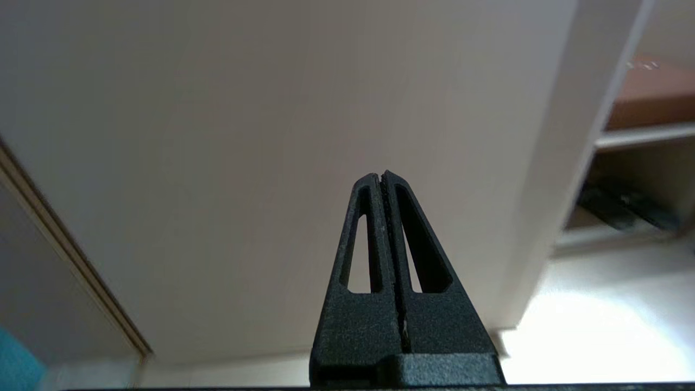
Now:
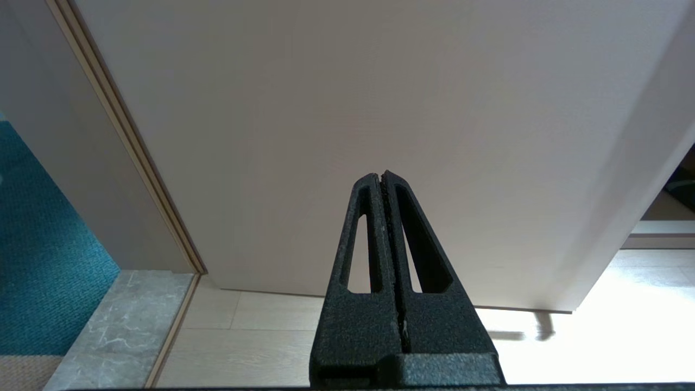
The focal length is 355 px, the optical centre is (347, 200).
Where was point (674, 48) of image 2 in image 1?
[555, 103]
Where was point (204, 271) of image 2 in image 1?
[147, 350]
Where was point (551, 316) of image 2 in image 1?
[501, 334]
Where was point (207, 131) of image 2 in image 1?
[138, 211]
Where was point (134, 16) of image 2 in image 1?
[45, 107]
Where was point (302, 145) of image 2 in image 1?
[241, 214]
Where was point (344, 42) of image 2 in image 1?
[271, 118]
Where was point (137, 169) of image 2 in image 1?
[60, 257]
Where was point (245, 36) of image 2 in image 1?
[170, 119]
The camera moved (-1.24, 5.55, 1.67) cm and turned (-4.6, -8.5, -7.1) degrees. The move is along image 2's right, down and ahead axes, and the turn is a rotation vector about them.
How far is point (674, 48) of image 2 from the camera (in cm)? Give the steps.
Match in image 1: (555, 103)
Lens distortion: small
Without the rotation = (555, 103) rotated by (4.6, 8.5, 7.1) degrees = (654, 93)
Shift in y = 93 - 48 = 45 px
Pixels from centre = 93 - 200 = -107 px
Depth = (focal length × move down - pixels from centre × move ahead) / shift = (355 × 5.55 - (-107) × 1.67) / 45 = (1970.25 - (-178.69)) / 45 = 2148.94 / 45 = 47.8 cm
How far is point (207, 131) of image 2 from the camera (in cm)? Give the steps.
Match in image 1: (138, 211)
Lens distortion: small
Without the rotation = (138, 211) rotated by (4.6, 8.5, 7.1) degrees = (205, 162)
Shift in y = 162 - 131 = 31 px
Pixels from centre = 162 - 200 = -38 px
Depth = (focal length × move down - pixels from centre × move ahead) / shift = (355 × 5.55 - (-38) × 1.67) / 31 = (1970.25 - (-63.46)) / 31 = 2033.71 / 31 = 65.6 cm
